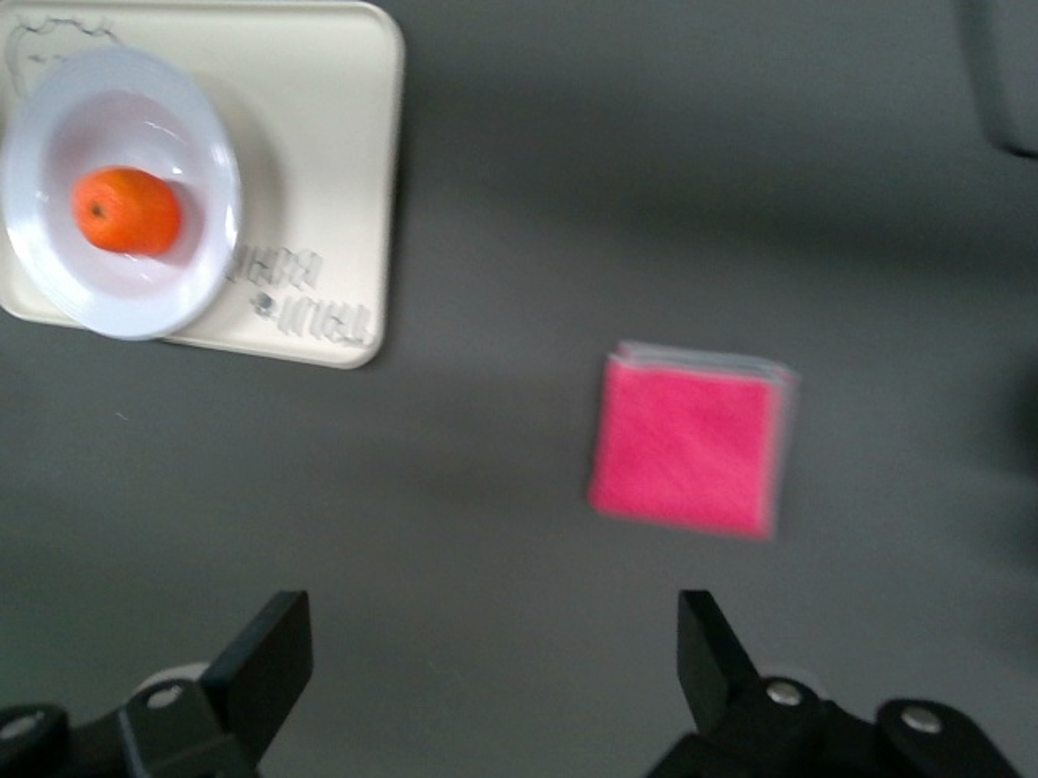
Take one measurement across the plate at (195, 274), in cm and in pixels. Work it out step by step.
Physical size ≈ 22.9 cm
Opposite edges: (120, 46), (120, 337)
Size in pixels = 337 - 46 = 291 px
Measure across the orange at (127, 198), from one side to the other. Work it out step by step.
Physical size ≈ 6.5 cm
Opposite edges: (127, 167), (127, 255)
Size in pixels = 255 - 167 = 88 px
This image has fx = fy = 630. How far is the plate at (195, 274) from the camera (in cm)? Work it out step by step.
Depth = focal length · physical size / size in pixels = 630 · 22.9 / 291 = 49.6 cm
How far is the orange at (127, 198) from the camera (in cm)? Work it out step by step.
Depth = focal length · physical size / size in pixels = 630 · 6.5 / 88 = 46.5 cm
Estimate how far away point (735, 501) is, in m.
0.430
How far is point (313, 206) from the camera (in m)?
0.489
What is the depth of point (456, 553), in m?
0.506
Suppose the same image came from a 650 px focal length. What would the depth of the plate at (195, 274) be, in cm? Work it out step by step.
Depth = focal length · physical size / size in pixels = 650 · 22.9 / 291 = 51.2 cm
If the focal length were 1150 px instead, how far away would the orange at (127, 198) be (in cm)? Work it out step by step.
Depth = focal length · physical size / size in pixels = 1150 · 6.5 / 88 = 84.9 cm
